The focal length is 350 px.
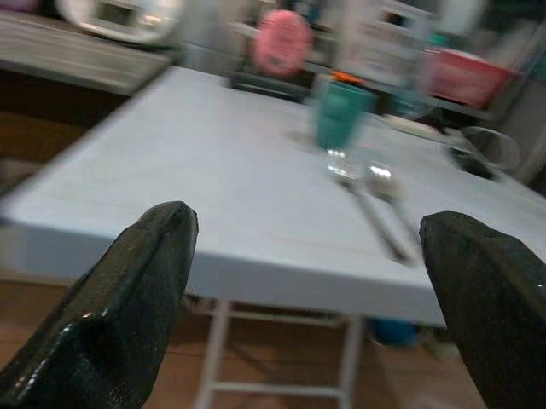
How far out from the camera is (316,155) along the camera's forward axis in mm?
483

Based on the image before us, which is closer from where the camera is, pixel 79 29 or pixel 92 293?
pixel 92 293

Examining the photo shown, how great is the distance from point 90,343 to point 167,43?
3.267ft

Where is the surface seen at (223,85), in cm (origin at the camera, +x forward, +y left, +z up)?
(79.9, 11.7, 26.1)

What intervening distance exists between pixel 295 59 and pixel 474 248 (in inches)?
32.97

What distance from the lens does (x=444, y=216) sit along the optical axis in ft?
0.310

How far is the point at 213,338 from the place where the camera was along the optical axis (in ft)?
2.389

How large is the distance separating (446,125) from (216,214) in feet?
2.774

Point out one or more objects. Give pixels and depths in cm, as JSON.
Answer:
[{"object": "cutlery", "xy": [384, 182], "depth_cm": 41.4}, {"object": "cup", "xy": [340, 112], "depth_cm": 47.9}]

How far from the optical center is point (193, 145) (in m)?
0.412

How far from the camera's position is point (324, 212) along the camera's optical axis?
0.340 metres

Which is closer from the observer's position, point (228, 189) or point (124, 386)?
point (124, 386)

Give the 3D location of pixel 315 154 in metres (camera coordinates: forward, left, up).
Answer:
(0.486, -0.057, 0.062)

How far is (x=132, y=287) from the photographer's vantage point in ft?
0.207

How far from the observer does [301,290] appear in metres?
0.252

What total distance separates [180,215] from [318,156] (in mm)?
412

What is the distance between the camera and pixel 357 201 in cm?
38.3

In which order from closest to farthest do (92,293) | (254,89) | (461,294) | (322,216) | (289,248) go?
(92,293), (461,294), (289,248), (322,216), (254,89)
